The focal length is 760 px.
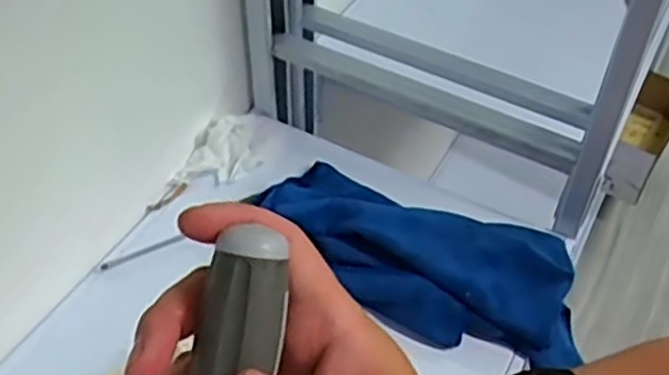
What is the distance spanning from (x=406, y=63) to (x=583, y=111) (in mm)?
204

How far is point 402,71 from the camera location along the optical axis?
84.3 centimetres

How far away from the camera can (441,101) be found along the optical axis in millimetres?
814

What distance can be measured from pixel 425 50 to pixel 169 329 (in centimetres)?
63.2

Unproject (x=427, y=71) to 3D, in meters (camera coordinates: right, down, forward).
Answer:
(0.106, -0.131, 0.847)

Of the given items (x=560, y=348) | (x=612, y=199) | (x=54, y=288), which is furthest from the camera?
(x=612, y=199)

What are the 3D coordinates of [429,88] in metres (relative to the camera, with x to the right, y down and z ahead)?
(0.104, -0.108, 0.823)

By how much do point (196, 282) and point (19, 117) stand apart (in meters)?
0.497

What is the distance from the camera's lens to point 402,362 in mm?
302

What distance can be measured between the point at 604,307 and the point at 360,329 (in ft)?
6.192

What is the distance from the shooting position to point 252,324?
10.91 inches

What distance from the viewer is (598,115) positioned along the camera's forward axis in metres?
0.714

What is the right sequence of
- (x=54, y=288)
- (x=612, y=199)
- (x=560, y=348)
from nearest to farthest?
(x=560, y=348)
(x=54, y=288)
(x=612, y=199)

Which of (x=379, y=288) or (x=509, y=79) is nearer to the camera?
(x=379, y=288)

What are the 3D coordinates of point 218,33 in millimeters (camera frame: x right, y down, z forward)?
(-126, -168, 835)

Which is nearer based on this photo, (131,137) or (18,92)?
(18,92)

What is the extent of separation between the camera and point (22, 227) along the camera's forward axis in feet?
2.473

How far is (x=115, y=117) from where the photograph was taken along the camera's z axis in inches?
30.22

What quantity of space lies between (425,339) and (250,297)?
0.459 m

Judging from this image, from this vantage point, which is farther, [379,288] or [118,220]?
[118,220]

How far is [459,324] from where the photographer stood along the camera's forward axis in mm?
707

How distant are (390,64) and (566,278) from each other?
12.06 inches

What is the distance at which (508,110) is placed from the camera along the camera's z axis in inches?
31.56
